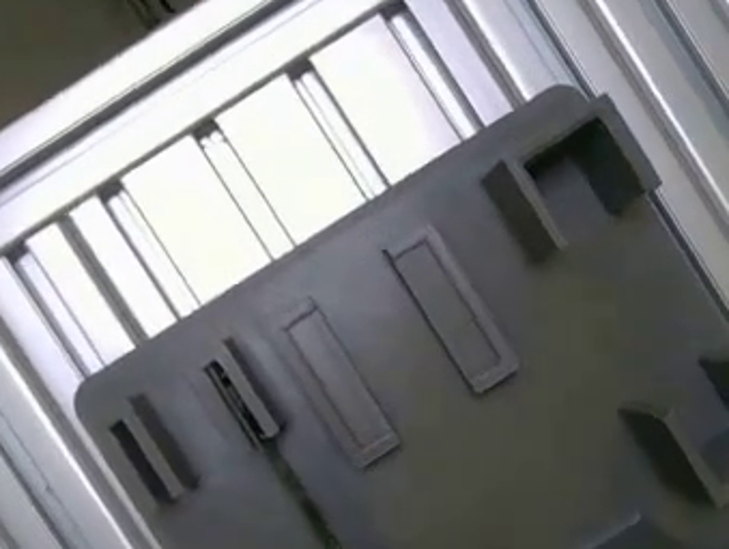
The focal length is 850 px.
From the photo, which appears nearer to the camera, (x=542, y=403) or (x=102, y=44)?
(x=542, y=403)

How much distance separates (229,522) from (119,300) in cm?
8.7

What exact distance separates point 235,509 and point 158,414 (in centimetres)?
4.2

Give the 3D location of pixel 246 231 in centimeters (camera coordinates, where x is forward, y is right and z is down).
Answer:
(30.2, -4.2, -1.5)

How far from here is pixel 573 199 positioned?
0.30 metres

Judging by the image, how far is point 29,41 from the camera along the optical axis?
3.888ft

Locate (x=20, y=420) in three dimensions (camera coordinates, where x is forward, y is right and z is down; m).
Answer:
(0.293, -0.122, 0.052)

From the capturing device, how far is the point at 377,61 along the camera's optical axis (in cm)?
30.9

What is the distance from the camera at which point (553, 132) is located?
263 millimetres

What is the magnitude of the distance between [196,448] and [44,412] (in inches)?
2.27

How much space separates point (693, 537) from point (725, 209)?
11.7 cm

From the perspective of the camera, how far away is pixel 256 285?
0.29 metres

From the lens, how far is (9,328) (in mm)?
297

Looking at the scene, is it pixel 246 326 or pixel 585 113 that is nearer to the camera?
pixel 585 113

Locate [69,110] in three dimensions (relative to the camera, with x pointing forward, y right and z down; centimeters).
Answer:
(30.2, -10.4, -5.7)

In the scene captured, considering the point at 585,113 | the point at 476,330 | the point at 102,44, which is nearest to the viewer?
the point at 585,113

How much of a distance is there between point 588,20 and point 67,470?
246mm

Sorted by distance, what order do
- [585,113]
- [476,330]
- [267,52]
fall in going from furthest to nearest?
[267,52] > [476,330] > [585,113]

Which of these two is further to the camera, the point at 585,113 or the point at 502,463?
the point at 502,463

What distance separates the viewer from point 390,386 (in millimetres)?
290

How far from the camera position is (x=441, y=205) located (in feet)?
0.97

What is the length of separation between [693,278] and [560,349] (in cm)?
5.4

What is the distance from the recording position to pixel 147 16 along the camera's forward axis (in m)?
1.16
